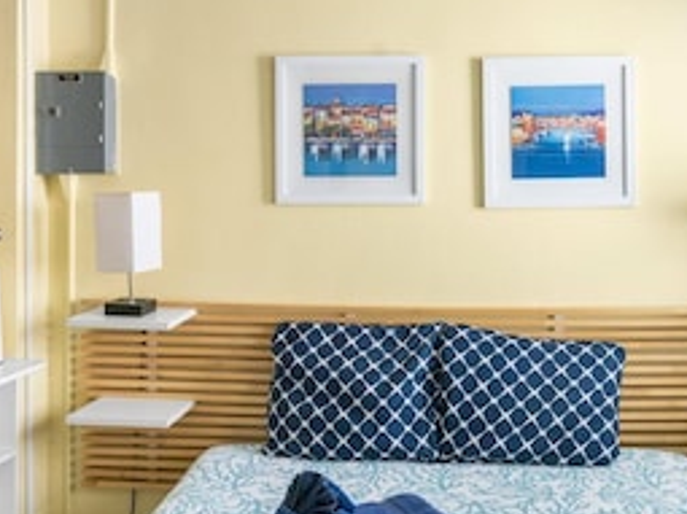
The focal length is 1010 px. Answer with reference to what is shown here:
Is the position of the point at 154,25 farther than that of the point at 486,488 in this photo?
Yes

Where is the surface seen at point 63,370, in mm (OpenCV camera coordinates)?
(-898, 372, 3328)

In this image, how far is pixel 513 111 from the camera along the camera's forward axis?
3.22 meters

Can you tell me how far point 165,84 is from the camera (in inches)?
133

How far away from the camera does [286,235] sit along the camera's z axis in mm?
3313

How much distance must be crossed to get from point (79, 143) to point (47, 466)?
104cm

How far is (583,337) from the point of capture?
3172 mm

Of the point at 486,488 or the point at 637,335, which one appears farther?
the point at 637,335

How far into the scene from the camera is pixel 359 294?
3.28 m

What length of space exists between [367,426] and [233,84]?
1207mm

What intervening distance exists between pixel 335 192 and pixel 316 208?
0.08 meters

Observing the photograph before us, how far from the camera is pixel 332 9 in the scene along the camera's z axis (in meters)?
3.33

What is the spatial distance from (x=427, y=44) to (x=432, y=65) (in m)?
0.07

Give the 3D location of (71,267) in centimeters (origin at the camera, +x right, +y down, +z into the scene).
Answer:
(-87, 4, 336)

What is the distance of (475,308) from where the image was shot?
10.6 feet

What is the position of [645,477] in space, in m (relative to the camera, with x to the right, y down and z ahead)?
(0.81, 0.59, 2.60)

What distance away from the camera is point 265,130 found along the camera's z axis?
10.9 feet

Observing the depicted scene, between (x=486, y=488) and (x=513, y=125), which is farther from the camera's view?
(x=513, y=125)

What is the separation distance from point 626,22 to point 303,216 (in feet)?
3.90

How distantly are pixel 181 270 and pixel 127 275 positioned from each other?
0.55ft

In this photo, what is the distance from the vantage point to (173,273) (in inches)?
132
